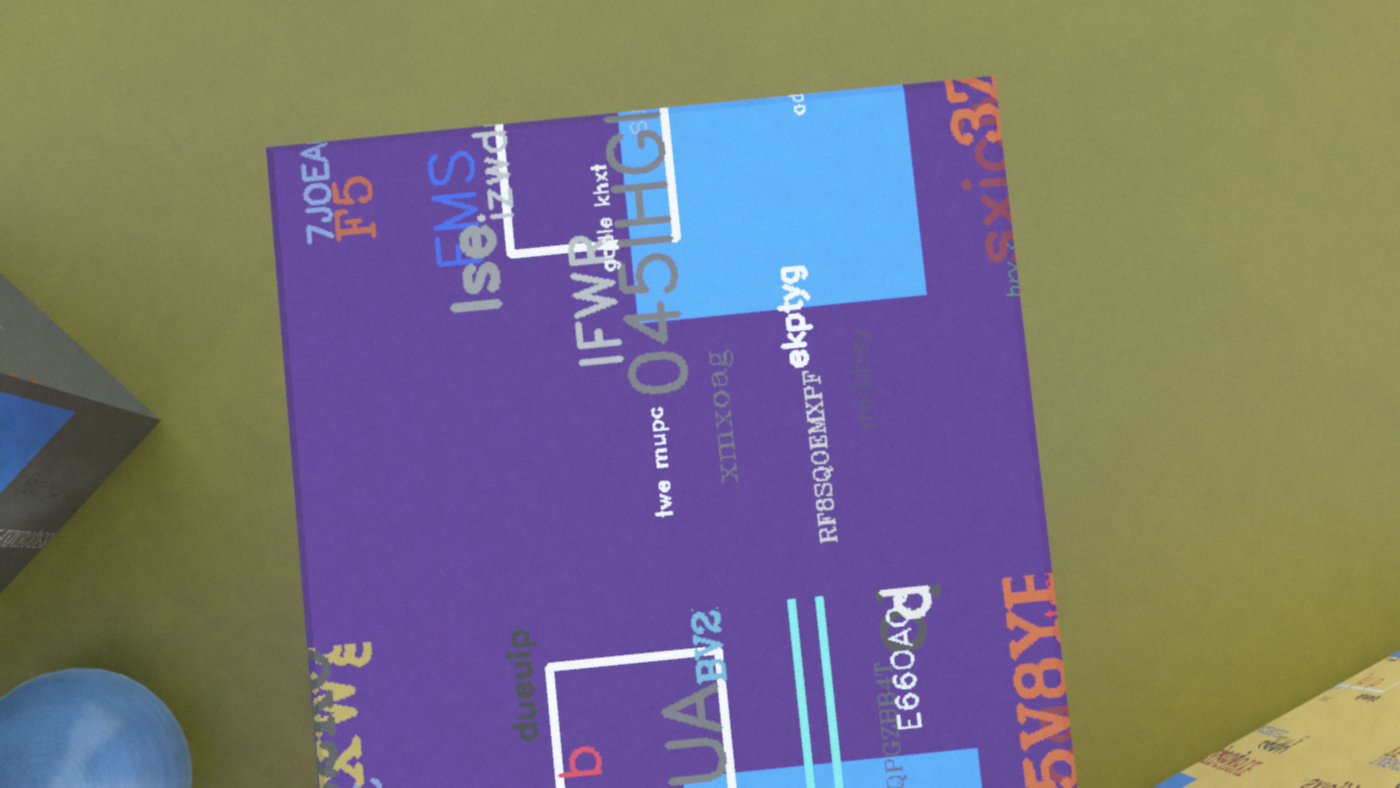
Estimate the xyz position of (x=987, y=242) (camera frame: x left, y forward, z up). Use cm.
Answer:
(-2.7, 18.8, 1.4)

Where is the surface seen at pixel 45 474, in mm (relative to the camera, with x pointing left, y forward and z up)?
(109, 334, -13)

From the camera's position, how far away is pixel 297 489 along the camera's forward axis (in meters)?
0.186

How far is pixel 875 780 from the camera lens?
18.4 centimetres

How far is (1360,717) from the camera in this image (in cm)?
33.1

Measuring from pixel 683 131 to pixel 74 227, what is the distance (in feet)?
0.707

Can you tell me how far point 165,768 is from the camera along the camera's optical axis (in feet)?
1.102

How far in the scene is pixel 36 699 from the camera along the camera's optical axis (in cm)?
33.3

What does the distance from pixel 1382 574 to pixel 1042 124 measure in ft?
0.338

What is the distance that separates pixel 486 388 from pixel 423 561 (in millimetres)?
17

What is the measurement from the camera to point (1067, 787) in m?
0.184

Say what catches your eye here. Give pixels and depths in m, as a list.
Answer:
- box (670,451): 0.186 m

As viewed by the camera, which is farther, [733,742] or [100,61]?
[100,61]

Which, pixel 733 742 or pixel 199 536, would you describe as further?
pixel 199 536

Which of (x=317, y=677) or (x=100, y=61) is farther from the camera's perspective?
(x=100, y=61)

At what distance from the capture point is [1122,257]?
37.2cm

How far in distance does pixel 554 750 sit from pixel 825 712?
2.5cm

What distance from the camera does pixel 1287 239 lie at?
37.2cm
